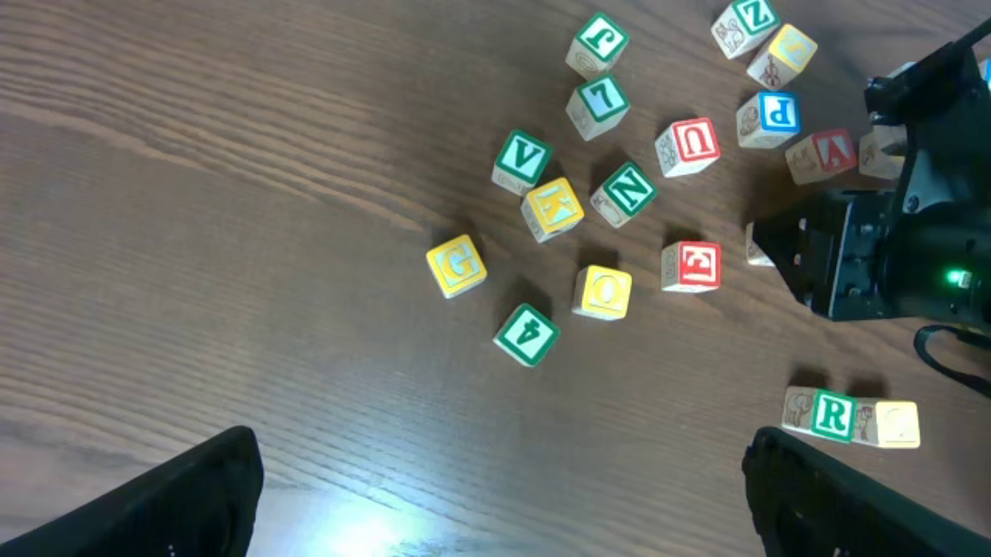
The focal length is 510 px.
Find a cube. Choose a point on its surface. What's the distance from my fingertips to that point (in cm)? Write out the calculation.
Where the fingertips would meet: pixel (493, 457), depth ~ 9.5 cm
Cube: pixel (528, 334), depth ~ 31.8 cm
Ahead = object depth - fingertip depth = 31.8 - 9.5 = 22.3 cm
Right of the fingertips ~ 2.0 cm
Down from the fingertips ~ 0.1 cm
Straight-line distance = sqrt(ahead**2 + right**2 + down**2) = sqrt(22.3**2 + 2.0**2 + 0.1**2) = 22.4 cm
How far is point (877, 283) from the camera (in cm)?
25.7
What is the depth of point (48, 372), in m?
0.315
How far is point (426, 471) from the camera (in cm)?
32.8
